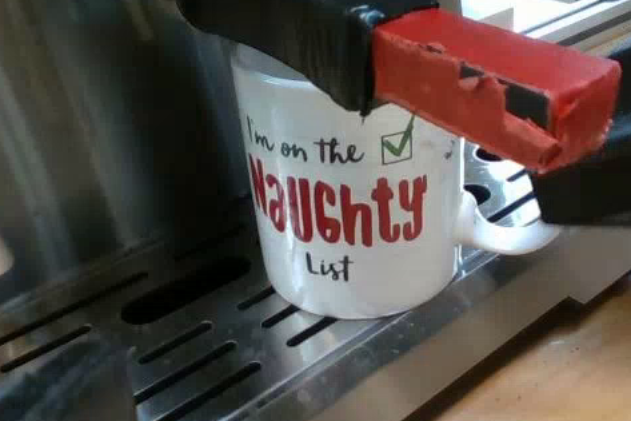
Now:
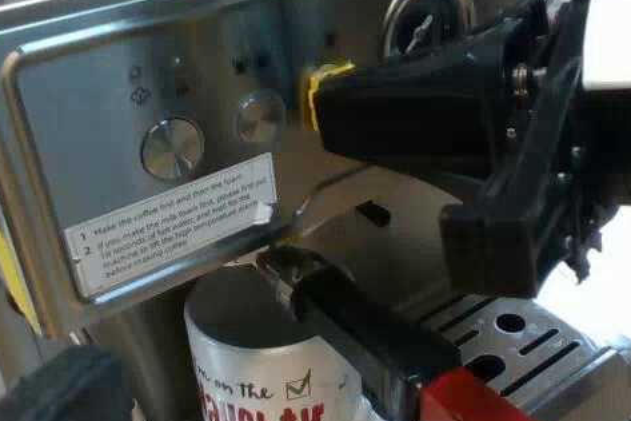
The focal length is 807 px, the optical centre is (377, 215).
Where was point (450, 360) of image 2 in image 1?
out of view
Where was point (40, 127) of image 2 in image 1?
out of view
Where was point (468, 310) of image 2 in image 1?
hidden
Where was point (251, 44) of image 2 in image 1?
out of view
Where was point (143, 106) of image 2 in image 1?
out of view
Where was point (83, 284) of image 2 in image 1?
out of view
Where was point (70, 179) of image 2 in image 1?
out of view
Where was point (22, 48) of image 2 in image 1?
out of view
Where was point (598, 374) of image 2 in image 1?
hidden
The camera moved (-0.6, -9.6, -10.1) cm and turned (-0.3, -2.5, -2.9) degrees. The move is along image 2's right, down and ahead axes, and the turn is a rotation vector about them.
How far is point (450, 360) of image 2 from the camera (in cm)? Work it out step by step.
In image 1: out of view, so can't triangulate
Depth ≈ 27.4 cm
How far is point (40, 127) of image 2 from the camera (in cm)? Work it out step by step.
In image 1: out of view, so can't triangulate
Depth ≈ 21.4 cm
